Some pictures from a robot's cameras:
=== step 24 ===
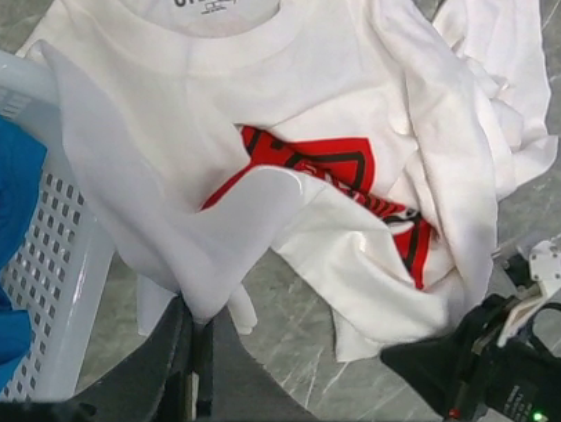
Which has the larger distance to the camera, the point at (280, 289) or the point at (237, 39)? The point at (280, 289).
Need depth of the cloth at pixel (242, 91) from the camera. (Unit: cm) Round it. 38 cm.
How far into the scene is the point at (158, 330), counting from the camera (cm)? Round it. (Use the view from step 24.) 11 cm.
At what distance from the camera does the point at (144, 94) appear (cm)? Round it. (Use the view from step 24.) 34 cm.
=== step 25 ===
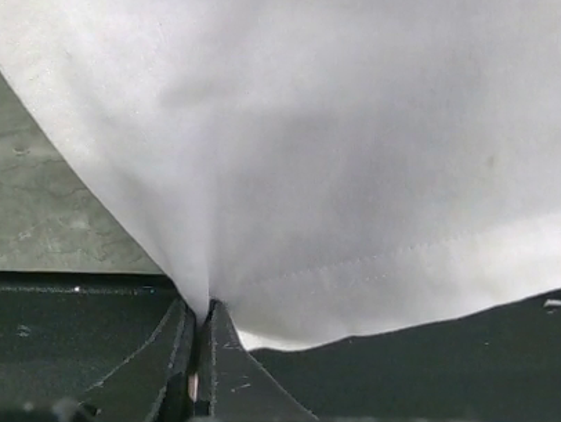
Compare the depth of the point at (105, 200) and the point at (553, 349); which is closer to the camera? The point at (105, 200).
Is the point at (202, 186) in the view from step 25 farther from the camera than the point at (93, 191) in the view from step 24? No.
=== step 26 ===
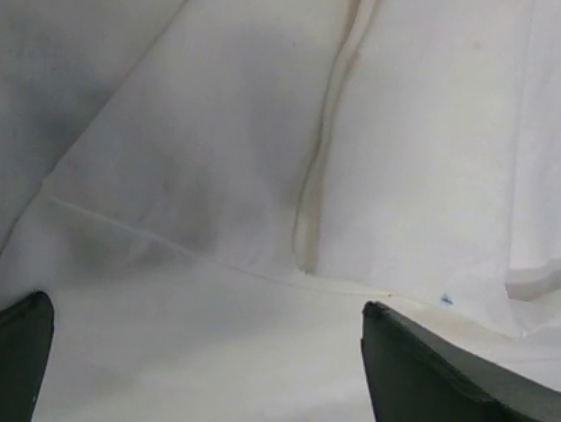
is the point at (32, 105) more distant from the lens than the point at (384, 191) No.
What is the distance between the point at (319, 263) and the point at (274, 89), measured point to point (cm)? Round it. 8 cm.
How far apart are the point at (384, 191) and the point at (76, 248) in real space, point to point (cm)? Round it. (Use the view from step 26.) 11 cm.
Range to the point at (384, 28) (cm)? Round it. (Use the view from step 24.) 43 cm.
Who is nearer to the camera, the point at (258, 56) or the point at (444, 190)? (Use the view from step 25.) The point at (258, 56).
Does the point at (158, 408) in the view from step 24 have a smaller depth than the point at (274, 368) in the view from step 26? Yes.
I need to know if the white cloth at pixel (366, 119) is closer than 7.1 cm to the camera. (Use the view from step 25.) No.
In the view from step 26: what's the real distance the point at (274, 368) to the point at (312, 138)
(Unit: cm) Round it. 11 cm.
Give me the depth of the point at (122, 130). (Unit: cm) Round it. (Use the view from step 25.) 11 cm.
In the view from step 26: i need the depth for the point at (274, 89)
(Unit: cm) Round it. 15 cm.
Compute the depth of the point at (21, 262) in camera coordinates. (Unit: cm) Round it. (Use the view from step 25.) 13 cm.
